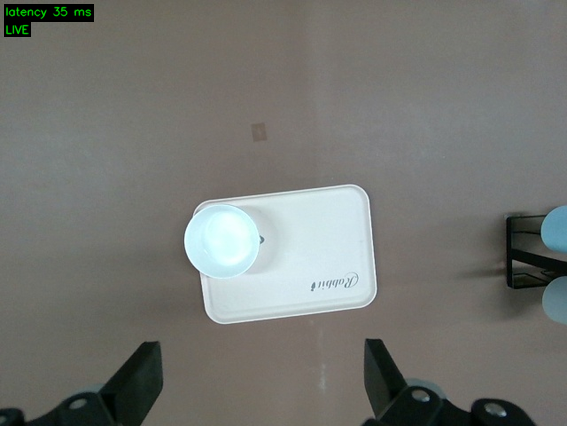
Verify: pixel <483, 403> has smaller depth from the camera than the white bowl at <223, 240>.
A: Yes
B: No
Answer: A
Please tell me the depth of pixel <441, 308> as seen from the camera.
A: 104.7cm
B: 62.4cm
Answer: B
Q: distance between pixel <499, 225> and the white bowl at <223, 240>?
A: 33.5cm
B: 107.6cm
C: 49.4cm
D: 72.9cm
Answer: C
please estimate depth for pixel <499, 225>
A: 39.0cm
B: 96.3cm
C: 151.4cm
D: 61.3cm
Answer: D
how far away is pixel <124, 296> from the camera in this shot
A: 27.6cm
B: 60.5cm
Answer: B
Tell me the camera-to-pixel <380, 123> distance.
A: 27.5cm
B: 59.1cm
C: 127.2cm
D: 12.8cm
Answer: B
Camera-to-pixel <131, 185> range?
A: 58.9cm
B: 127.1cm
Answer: A
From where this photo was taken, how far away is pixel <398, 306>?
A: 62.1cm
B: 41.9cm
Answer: A
